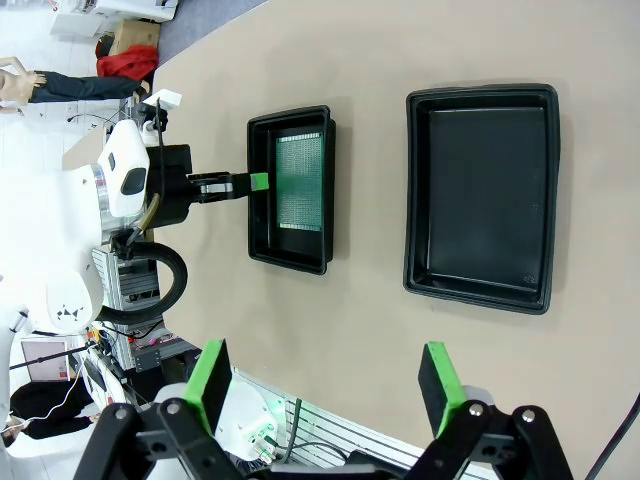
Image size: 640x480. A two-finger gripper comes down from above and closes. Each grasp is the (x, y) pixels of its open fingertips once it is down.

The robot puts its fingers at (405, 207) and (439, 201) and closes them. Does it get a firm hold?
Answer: Yes

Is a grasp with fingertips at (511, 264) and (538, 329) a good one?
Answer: Yes

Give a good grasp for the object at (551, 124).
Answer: [[531, 197], [568, 200]]

